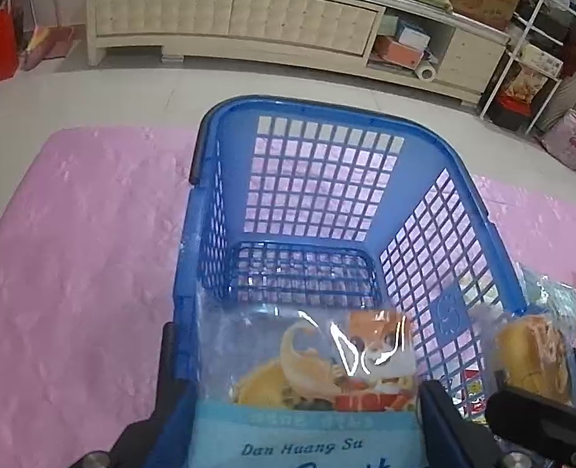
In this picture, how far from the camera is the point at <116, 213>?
33.2 centimeters

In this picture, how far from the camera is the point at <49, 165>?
36.1 centimeters

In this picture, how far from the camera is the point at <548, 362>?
11.8 centimeters

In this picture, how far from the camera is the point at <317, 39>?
138.2 centimeters

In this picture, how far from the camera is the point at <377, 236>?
33.6 centimeters

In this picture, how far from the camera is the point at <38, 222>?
30.9 centimeters

